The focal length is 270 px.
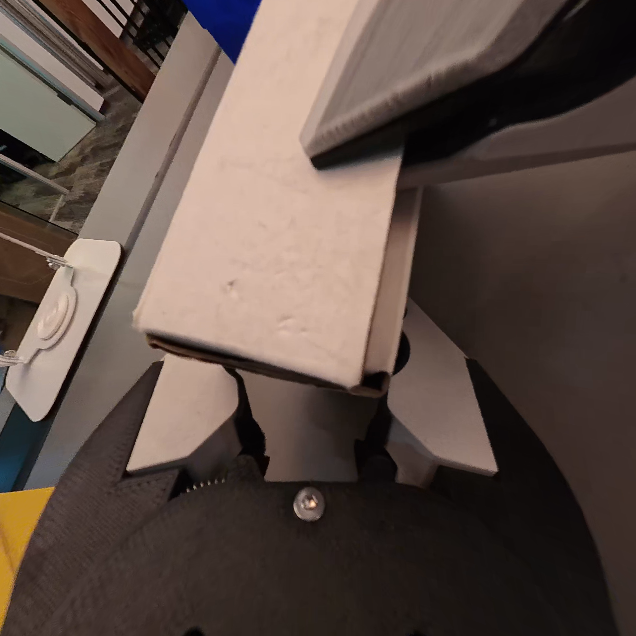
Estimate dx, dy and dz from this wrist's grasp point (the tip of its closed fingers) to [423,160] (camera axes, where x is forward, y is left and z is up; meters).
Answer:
(-0.109, -0.018, 0.011)

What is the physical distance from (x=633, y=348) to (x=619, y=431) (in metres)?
0.033

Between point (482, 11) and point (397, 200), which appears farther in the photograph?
point (397, 200)

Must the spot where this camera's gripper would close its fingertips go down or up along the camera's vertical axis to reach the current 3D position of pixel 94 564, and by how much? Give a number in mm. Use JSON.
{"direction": "down", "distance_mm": 56}

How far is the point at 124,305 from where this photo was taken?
0.294m

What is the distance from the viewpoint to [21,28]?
8.010 feet

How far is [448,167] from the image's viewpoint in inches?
1.74

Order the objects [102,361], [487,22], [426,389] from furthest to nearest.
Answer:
[102,361] > [426,389] > [487,22]

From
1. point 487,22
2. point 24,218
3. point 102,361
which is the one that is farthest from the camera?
point 24,218

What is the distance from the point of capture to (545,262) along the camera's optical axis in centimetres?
12.7

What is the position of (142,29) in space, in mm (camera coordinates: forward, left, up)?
(1687, 1107, 1821)

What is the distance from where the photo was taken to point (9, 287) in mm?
1849

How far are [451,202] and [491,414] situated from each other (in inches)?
5.16

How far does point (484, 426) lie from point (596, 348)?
0.282ft

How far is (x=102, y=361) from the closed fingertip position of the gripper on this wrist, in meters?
0.267

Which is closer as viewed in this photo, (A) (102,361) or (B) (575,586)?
(B) (575,586)

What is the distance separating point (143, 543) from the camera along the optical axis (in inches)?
1.79

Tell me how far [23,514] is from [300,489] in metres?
0.285

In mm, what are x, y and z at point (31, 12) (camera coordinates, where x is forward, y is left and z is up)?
(2549, 2736, 2923)

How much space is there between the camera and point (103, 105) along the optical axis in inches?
125.99

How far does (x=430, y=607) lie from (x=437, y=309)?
12.4cm

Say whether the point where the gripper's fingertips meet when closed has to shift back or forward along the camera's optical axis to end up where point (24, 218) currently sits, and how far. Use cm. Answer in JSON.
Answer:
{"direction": "forward", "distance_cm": 169.5}

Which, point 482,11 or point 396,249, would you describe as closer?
point 482,11

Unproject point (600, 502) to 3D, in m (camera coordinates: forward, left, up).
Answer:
(0.098, -0.104, -0.068)

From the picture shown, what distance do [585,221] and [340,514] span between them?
164mm

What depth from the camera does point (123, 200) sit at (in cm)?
37.6

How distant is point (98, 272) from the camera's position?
33.9 centimetres
